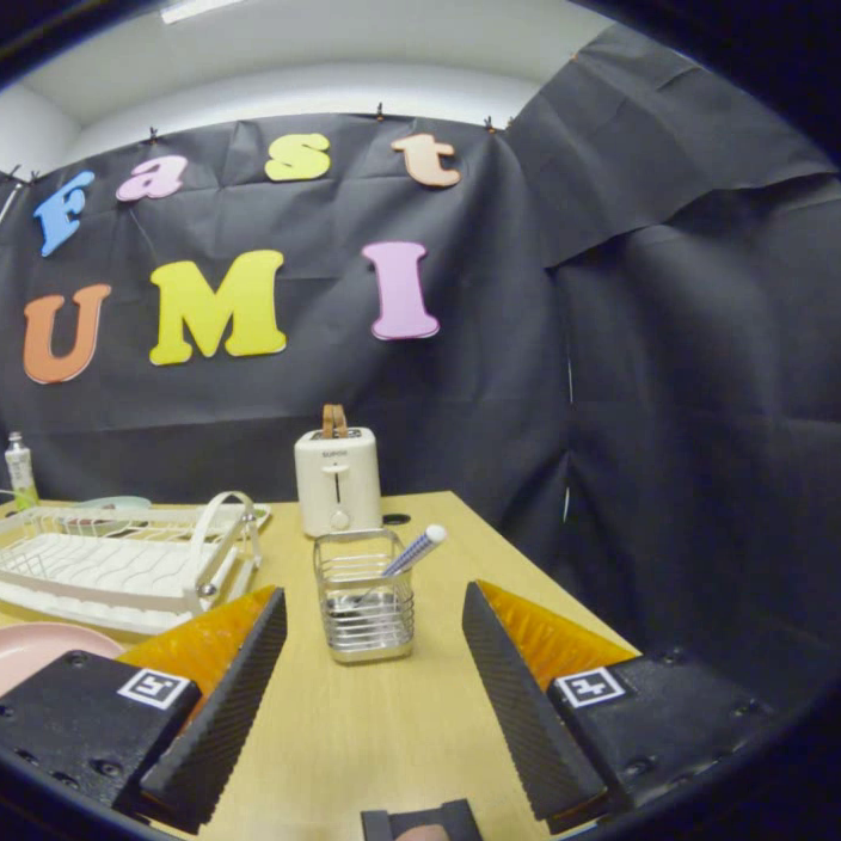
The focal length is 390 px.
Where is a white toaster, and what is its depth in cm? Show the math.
Position in the image: (333, 464)
Opposite edges: (298, 485), (378, 478)
Size in pixels = sqrt((378 - 298)^2 + (485 - 478)^2) = 80 px
Physical size: about 11.7 cm
Distance from the camera = focal length * physical size / size in pixels = 390 * 11.7 / 80 = 57.0 cm
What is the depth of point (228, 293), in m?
0.802
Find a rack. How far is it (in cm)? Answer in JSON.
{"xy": [115, 569], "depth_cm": 38.3}
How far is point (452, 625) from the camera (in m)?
0.310
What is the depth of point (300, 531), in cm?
60.2
